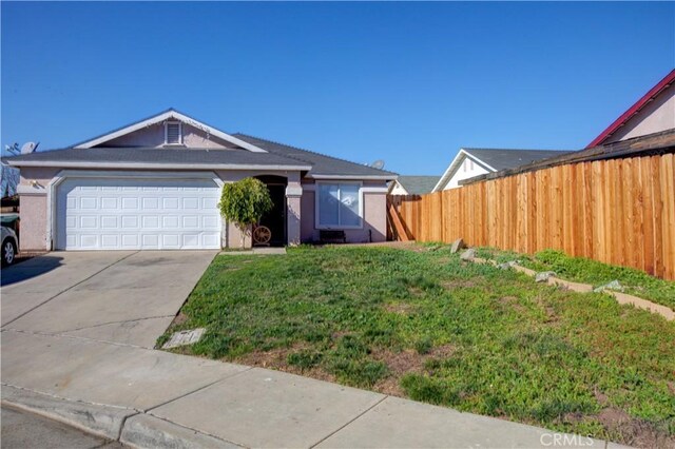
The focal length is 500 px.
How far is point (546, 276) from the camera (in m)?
8.328
